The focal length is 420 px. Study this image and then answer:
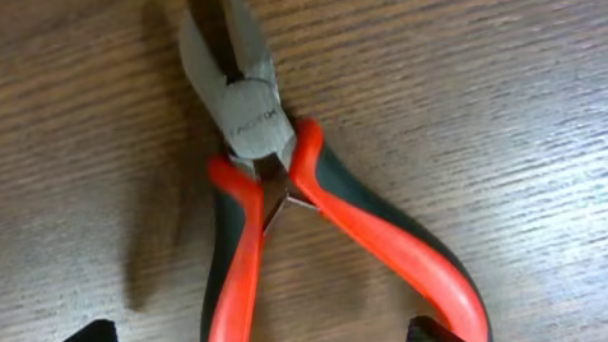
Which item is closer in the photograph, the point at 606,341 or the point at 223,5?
the point at 223,5

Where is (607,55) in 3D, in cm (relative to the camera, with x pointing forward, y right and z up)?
(9.4, 6.3, 2.4)

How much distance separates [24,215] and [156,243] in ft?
0.100

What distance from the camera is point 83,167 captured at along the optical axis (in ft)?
0.285

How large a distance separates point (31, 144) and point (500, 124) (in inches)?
4.02

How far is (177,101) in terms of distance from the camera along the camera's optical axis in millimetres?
85

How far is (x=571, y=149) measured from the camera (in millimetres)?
100

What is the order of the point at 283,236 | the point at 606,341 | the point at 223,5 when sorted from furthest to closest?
the point at 606,341
the point at 283,236
the point at 223,5

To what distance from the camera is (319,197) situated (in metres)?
0.083

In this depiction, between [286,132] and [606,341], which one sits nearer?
[286,132]

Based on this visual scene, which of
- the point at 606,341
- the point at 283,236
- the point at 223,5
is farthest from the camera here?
the point at 606,341

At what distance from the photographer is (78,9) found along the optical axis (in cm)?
7.7

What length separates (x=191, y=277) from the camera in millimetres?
99

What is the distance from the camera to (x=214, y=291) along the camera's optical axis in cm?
9.4

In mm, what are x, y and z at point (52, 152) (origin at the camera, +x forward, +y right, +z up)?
(85, -54, 4)

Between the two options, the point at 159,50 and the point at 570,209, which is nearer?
the point at 159,50

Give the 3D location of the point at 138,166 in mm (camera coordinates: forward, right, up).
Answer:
(88, -37, 1)

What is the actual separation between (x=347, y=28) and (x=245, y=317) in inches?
2.60

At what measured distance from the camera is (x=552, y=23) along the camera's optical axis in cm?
9.0

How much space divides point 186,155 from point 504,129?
7.0 centimetres

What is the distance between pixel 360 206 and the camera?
8.6 centimetres

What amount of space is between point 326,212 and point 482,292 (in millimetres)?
54

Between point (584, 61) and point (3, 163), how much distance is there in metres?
0.126
